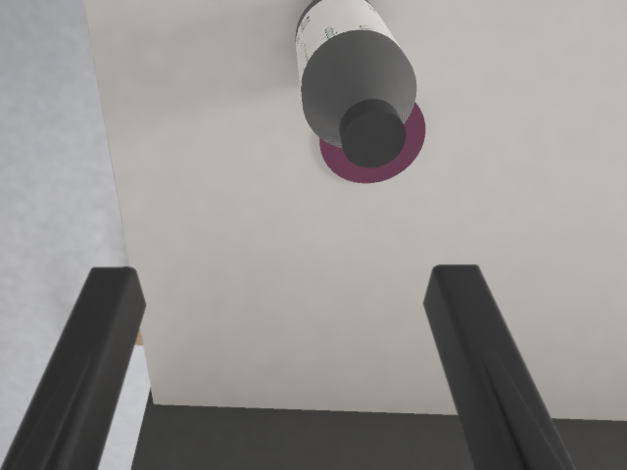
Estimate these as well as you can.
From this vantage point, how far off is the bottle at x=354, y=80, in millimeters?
roughly 233 mm
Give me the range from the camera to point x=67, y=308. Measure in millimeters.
roughly 1806 mm
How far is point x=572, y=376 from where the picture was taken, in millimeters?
roughly 647 mm
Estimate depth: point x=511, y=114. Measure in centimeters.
roughly 40.1 cm
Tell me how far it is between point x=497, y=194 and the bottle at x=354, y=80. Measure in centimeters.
roughly 26.9 cm
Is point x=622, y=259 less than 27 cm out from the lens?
no
